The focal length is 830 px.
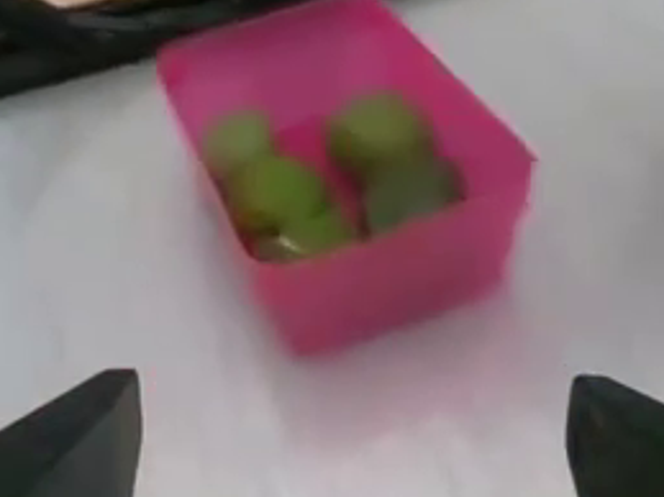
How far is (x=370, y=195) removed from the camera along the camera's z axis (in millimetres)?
374

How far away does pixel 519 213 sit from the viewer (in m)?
0.347

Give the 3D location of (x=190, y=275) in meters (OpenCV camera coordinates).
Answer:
(-0.070, 0.013, 0.407)

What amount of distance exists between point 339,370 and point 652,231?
16.3 centimetres

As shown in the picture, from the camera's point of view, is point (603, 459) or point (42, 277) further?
point (42, 277)

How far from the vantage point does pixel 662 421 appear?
9.1cm

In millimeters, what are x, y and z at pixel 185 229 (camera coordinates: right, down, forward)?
(-77, -10, 432)

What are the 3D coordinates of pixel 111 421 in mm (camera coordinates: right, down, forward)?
(-24, 19, 88)

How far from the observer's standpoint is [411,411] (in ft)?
1.113

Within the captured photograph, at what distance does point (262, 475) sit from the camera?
326 mm

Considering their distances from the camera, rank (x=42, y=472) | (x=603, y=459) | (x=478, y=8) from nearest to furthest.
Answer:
1. (x=42, y=472)
2. (x=603, y=459)
3. (x=478, y=8)

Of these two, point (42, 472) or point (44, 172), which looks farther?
point (44, 172)

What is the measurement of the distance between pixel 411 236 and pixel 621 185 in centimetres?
15.2

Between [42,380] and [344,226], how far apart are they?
155mm

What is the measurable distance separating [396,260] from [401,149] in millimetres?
82

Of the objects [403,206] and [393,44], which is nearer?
[403,206]

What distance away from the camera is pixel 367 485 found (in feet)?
1.042

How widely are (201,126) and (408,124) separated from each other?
111 millimetres

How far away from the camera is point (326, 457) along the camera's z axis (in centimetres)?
32.8

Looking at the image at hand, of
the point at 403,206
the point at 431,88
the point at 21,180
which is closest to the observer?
the point at 403,206

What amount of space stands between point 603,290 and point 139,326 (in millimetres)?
212

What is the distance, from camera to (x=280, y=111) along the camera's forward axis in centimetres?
46.0

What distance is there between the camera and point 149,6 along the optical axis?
1.907ft
